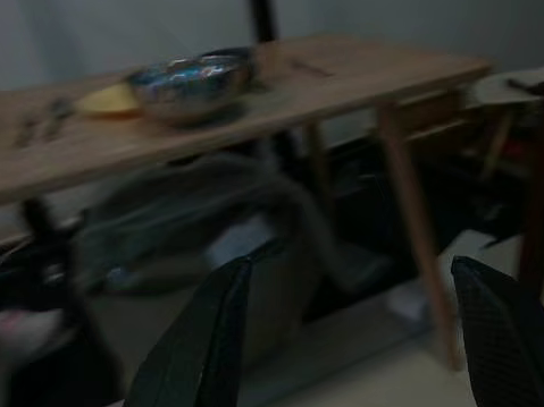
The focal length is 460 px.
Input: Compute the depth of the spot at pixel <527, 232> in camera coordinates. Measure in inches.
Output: 29.3 inches
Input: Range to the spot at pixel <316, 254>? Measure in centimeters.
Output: 104.6 centimeters
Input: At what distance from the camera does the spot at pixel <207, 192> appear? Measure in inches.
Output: 38.0 inches
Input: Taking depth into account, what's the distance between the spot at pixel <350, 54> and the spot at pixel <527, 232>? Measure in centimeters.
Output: 44.8 centimeters
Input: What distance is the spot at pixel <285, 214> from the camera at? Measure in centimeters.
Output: 92.7 centimeters
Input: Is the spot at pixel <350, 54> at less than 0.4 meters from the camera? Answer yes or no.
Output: no
